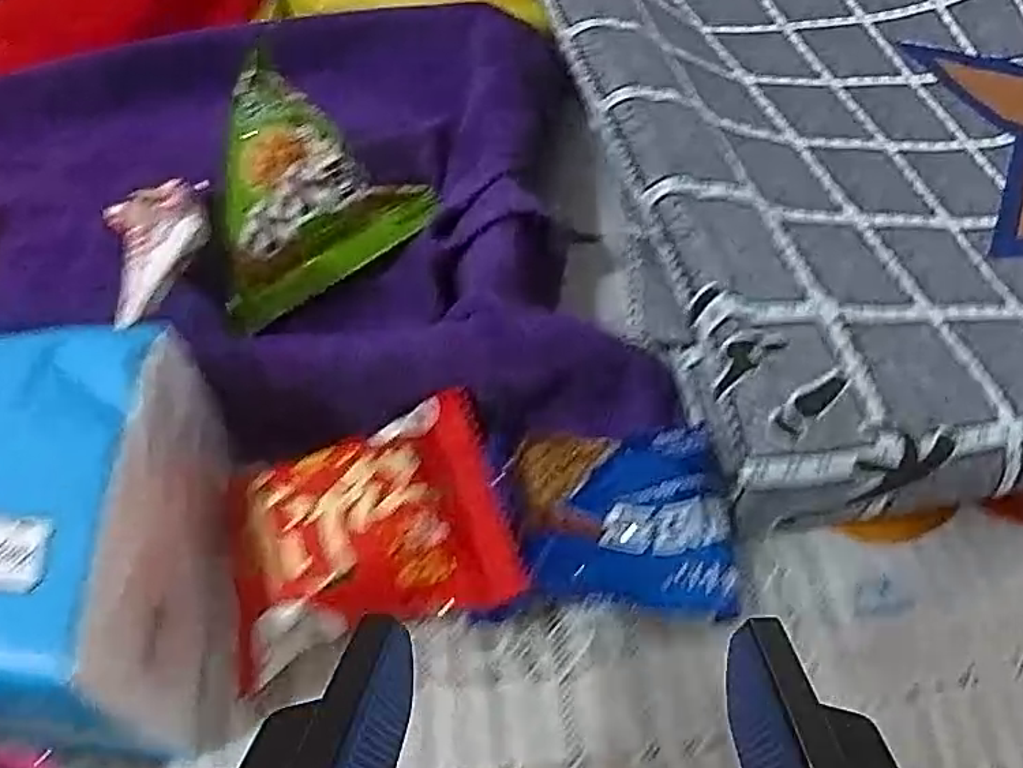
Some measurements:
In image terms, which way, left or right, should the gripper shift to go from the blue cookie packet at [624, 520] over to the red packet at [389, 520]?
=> left
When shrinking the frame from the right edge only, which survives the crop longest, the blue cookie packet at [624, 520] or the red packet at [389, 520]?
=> the red packet
